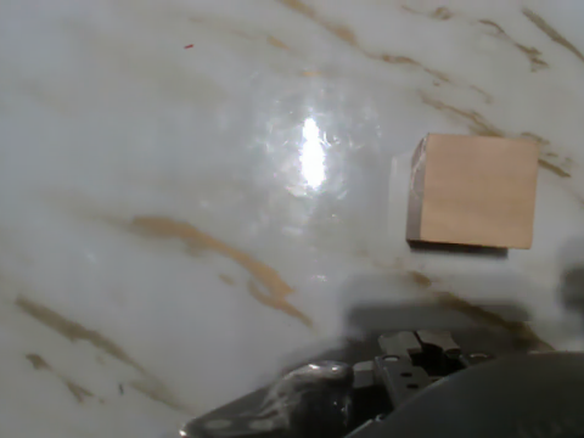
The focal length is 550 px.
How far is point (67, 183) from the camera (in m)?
0.296
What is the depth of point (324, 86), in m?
0.296
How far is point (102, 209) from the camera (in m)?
0.296
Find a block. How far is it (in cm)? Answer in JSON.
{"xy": [473, 172], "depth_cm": 24.6}
